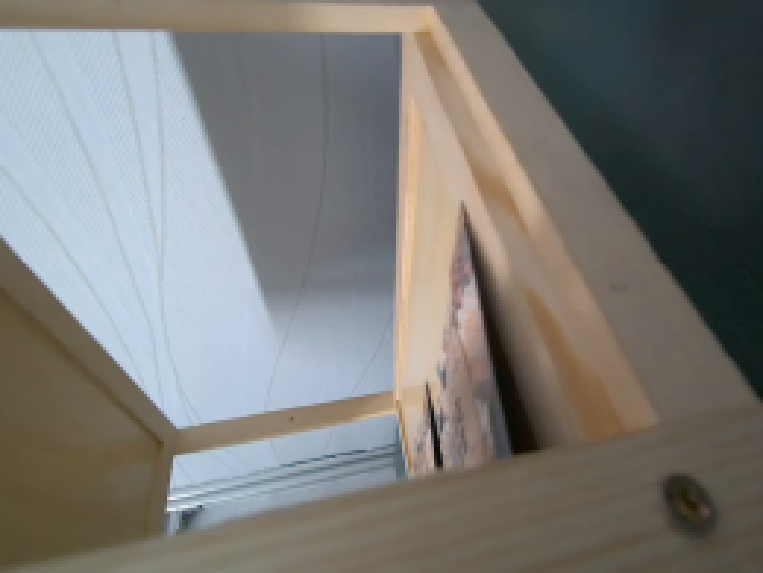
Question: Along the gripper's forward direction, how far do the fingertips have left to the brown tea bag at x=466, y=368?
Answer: around 0.045 m

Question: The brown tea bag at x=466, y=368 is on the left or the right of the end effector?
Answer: right

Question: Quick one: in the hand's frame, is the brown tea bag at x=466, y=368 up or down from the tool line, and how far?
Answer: up by 0.016 m

